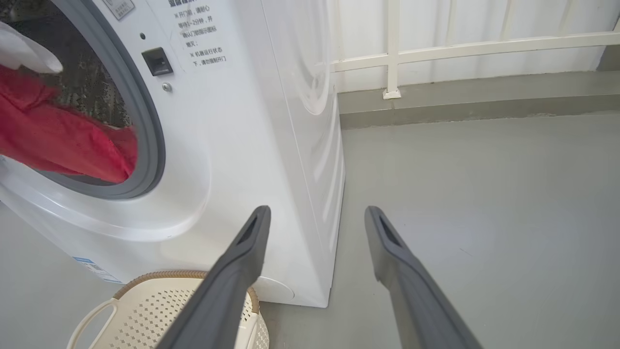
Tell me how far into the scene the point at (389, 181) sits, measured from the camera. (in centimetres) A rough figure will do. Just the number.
75
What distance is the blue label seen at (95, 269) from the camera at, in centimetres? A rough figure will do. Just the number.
56
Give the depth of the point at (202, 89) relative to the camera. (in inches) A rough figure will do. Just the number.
8
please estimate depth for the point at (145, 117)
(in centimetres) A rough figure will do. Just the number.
25
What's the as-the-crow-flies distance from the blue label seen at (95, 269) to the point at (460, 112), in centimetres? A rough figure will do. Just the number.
127
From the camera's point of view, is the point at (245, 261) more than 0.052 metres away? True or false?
True.
